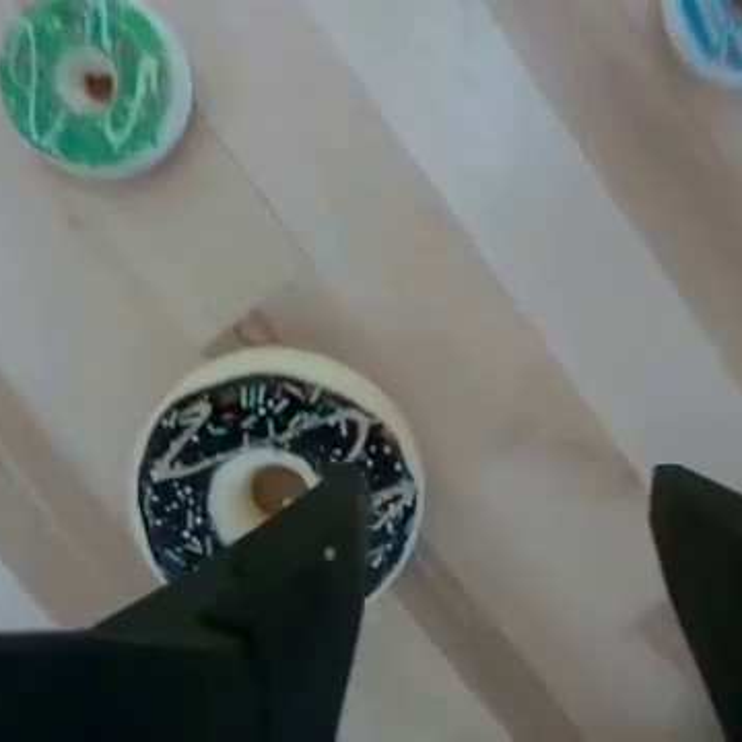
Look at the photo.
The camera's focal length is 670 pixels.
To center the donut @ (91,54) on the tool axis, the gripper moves 106 millimetres left and 74 millimetres up.
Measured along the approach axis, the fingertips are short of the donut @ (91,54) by 100 millimetres.
